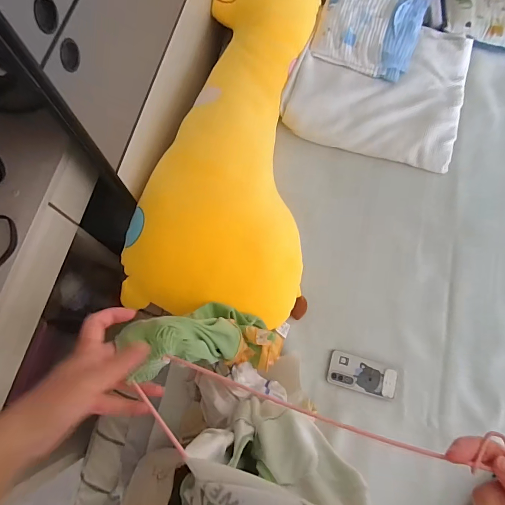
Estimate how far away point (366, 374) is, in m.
0.807
